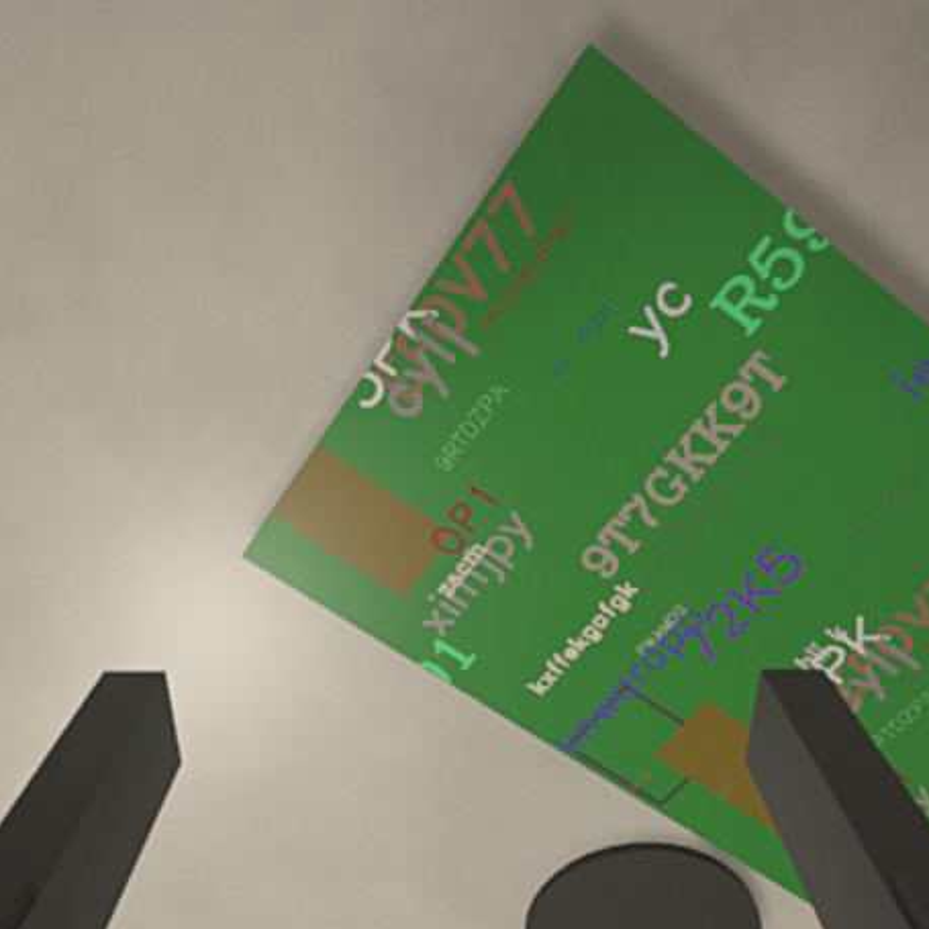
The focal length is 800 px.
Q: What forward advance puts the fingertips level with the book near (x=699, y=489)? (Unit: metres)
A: 0.092 m.
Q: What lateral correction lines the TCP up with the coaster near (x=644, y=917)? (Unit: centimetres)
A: 6.6 cm to the right.
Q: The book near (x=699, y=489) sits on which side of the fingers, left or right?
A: Right.
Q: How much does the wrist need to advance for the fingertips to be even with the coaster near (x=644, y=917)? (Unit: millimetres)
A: 93 mm.
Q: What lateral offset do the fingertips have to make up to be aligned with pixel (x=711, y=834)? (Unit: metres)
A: 0.083 m to the right.
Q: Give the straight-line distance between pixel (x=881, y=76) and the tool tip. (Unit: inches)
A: 7.1 in.
